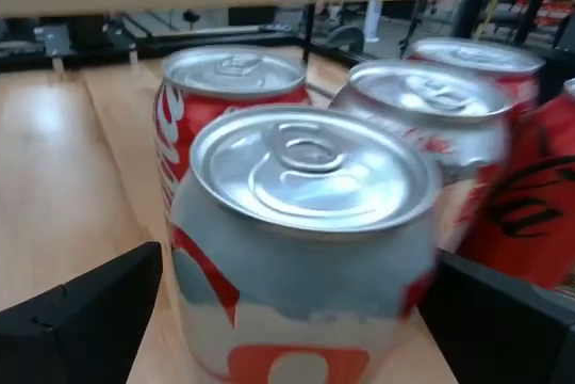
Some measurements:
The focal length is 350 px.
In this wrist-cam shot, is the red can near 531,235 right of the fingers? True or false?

true

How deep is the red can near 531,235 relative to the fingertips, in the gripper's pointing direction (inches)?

0.8

